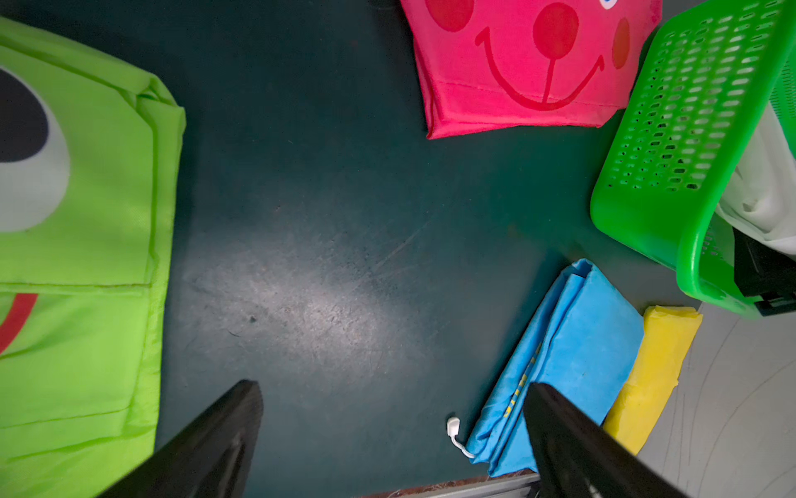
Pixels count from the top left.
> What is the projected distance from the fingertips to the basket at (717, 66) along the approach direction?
17.9 centimetres
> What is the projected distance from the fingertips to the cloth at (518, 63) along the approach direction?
15.2 centimetres
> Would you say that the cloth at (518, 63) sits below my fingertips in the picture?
no
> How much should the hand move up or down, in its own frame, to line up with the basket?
10.4 centimetres up
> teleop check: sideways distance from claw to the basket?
24.3 centimetres to the right
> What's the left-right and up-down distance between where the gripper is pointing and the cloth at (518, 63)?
8.2 centimetres to the right, 10.4 centimetres up
